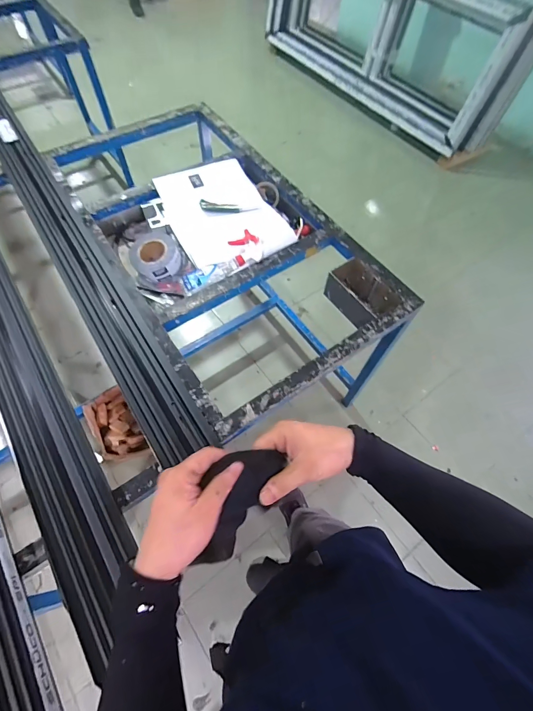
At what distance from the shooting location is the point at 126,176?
7.583 ft

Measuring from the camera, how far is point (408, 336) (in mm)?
1808

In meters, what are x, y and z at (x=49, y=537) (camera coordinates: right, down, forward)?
(-0.385, 0.323, 0.598)

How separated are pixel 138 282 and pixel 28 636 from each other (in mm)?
804

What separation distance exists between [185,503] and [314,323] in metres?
1.652

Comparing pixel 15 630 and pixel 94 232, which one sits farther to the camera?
pixel 94 232

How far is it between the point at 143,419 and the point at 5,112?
1.377 m

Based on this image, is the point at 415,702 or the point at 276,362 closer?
the point at 415,702

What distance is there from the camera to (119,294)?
88.7 cm

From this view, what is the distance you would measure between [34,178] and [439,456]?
6.334 feet

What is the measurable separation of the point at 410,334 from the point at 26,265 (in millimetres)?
2234

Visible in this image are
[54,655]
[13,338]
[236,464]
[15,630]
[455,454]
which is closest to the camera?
[236,464]

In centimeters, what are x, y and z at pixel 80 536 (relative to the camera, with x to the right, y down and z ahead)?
(-33.5, 32.7, 61.0)

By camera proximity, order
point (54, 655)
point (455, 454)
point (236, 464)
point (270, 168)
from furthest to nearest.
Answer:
point (455, 454) → point (270, 168) → point (54, 655) → point (236, 464)

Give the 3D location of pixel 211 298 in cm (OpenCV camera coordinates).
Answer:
(-14.9, -15.3, 91.0)

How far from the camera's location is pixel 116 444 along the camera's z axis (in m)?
1.323

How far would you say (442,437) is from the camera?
66.58 inches

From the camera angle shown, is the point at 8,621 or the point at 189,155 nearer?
the point at 8,621

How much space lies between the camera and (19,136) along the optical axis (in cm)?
116.0

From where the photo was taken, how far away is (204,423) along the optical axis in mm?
722

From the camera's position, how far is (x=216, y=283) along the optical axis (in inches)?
36.30

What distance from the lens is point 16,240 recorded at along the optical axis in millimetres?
2211

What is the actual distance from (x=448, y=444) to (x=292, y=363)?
87.0cm
